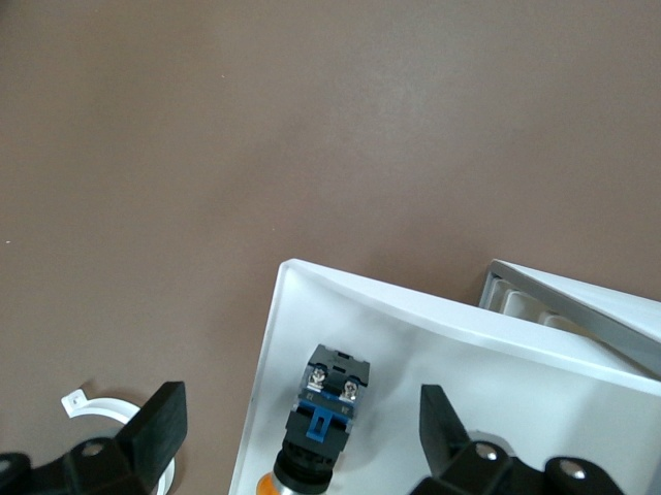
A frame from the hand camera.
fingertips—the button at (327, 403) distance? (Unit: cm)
I'd put it at 2.2 cm.

